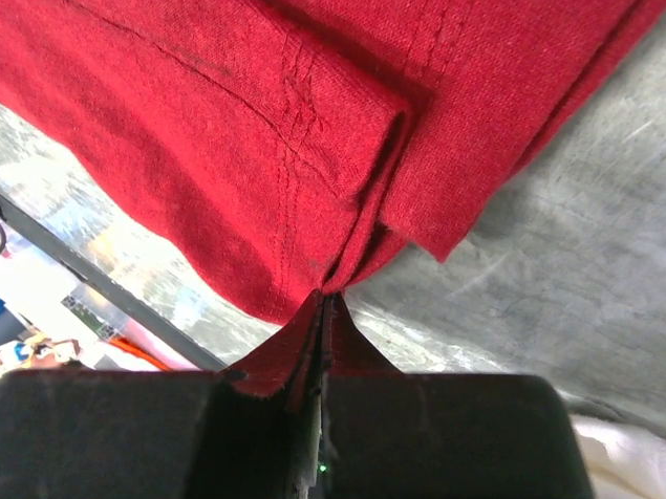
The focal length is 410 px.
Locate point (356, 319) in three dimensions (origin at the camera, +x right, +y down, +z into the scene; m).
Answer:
(0.009, 0.028, 0.167)

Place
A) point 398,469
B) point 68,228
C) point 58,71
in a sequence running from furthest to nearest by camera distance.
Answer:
point 68,228, point 58,71, point 398,469

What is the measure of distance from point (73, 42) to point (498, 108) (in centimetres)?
14.3

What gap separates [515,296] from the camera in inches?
4.07

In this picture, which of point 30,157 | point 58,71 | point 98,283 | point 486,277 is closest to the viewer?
point 486,277

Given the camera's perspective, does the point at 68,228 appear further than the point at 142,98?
Yes

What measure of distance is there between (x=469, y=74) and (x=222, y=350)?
35.7 centimetres

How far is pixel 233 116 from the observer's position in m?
0.113

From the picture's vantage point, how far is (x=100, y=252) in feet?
1.238

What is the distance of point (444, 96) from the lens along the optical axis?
0.073 meters

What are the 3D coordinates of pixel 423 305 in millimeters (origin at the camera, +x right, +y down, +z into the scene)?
(29, 18, 131)

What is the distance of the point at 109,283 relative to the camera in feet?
1.533

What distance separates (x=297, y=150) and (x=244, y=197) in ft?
0.126

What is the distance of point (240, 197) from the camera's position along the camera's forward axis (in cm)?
13.6

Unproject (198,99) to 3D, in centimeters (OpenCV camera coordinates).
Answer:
(-3.8, -4.3, 11.8)

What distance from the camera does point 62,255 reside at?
50.8 cm

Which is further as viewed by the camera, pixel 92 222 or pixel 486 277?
pixel 92 222

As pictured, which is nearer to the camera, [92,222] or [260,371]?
[260,371]

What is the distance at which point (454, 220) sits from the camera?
0.286 feet

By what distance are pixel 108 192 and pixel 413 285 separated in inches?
5.74

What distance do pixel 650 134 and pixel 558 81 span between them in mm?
17

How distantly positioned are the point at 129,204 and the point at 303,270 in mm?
94

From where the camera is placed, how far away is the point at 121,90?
0.143 m
